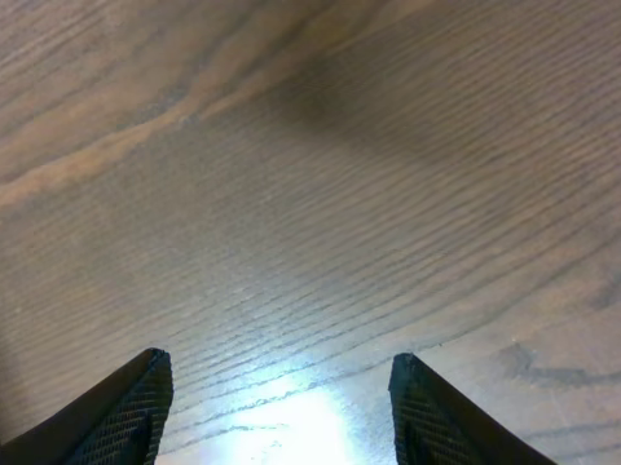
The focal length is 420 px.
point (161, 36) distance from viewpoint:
23 cm
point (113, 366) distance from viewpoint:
24 cm
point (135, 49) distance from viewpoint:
23 cm
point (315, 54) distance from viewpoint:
22 cm
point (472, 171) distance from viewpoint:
22 cm
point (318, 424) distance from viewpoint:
23 cm
